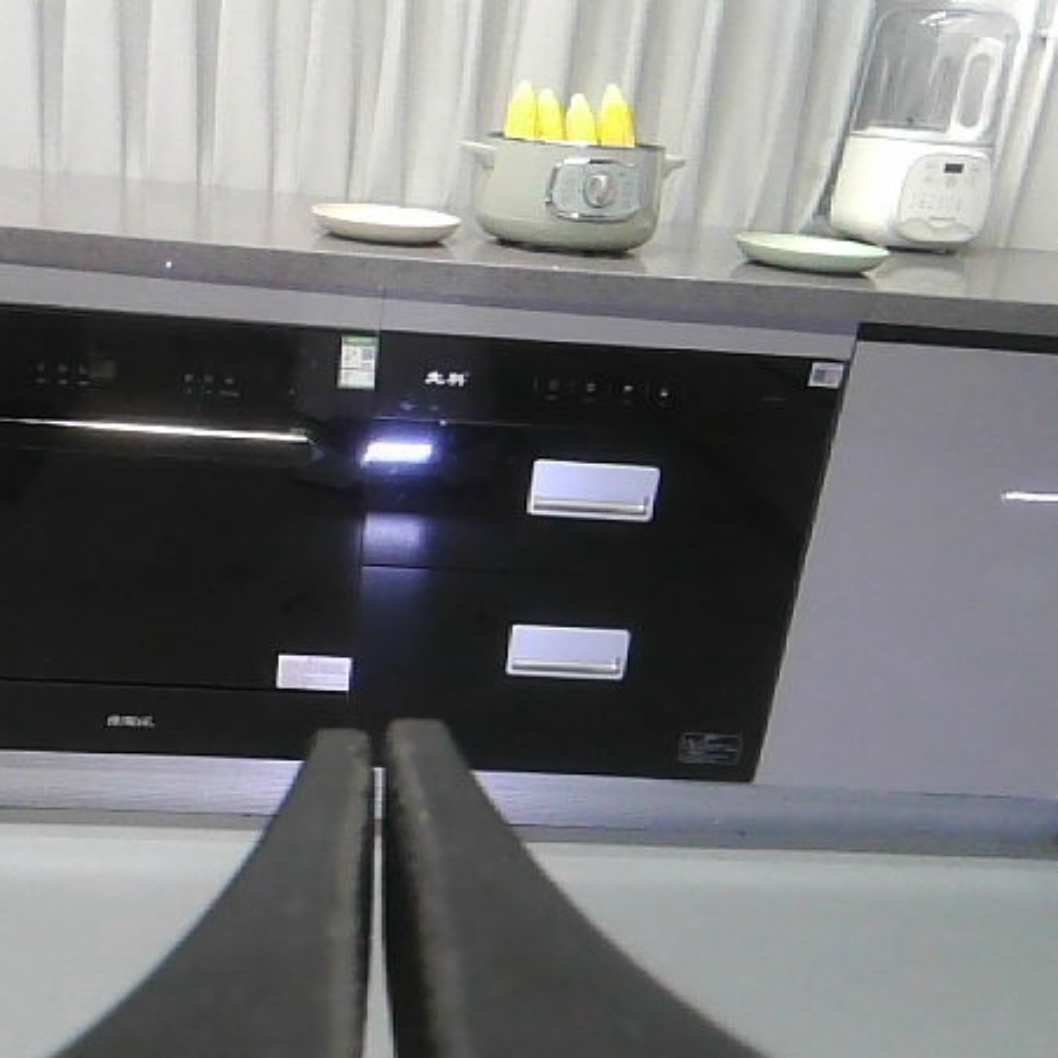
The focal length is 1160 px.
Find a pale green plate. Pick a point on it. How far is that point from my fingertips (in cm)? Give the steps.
Where the fingertips would meet: pixel (376, 802), depth ≈ 12.0 cm
Pale green plate: pixel (811, 249), depth ≈ 159.8 cm
Ahead = object depth - fingertip depth = 159.8 - 12.0 = 147.8 cm
Right of the fingertips ≈ 59.7 cm
Down from the fingertips ≈ -39.0 cm
Total distance = √(ahead² + right² + down²) = √(147.8² + 59.7² + (-39.0)²) = 164.1 cm
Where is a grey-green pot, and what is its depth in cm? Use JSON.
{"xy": [569, 197], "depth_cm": 145.1}
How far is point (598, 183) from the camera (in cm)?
144.3
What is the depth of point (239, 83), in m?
1.89
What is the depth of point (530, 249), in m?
1.52
